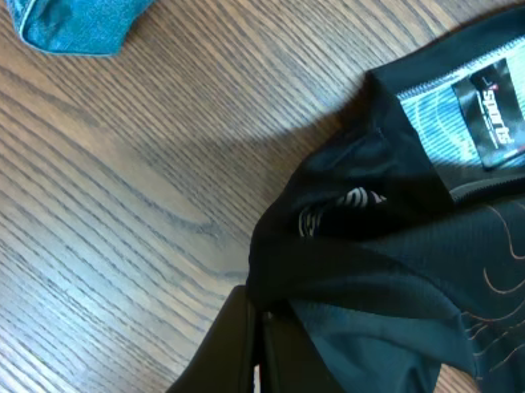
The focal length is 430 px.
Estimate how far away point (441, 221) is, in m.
0.224
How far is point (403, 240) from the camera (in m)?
0.221
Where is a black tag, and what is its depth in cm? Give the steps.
Pixel: (485, 92)
Edge pixels: (478, 71), (509, 159)
Span in pixels = √((509 − 478)² + (159 − 71)²) = 93 px
Real span ≈ 5.1 cm
Depth = focal length × real span ÷ span in pixels = 430 × 5.1 ÷ 93 = 23.6 cm
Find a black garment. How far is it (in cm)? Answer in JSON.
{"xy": [491, 266], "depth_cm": 23.0}
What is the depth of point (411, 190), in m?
0.229
